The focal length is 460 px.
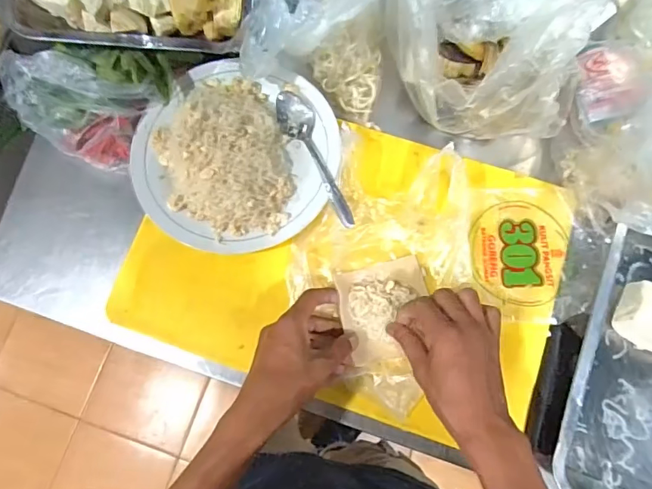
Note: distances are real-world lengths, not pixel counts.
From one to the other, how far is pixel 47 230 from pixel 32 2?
0.778 ft

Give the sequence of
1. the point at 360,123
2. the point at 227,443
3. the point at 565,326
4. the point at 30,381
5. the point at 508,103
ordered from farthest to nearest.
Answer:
the point at 30,381, the point at 360,123, the point at 565,326, the point at 508,103, the point at 227,443

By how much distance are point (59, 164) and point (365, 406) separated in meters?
0.427

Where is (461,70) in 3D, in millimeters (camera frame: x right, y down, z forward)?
(153, -196, 521)

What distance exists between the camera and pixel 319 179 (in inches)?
19.52

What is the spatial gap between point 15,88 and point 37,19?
0.252ft

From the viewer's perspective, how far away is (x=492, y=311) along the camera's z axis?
1.396ft

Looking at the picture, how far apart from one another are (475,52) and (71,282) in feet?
1.660

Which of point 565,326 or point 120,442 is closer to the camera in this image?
point 565,326

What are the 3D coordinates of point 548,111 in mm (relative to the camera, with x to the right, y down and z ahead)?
(223, -133, 464)

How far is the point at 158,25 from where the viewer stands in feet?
1.630

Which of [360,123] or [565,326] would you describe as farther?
[360,123]

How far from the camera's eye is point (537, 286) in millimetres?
483

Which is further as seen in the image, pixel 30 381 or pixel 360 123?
pixel 30 381

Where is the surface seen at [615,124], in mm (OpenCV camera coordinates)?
(291, -120, 464)

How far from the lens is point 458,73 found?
0.523 m

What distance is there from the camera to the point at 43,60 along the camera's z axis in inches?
18.32

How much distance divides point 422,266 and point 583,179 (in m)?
0.200

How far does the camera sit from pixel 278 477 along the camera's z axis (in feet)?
1.407

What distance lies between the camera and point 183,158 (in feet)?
1.543

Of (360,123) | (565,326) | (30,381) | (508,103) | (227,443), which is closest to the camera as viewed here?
(227,443)

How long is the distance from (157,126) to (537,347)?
1.520 ft

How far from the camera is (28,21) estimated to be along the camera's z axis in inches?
18.97
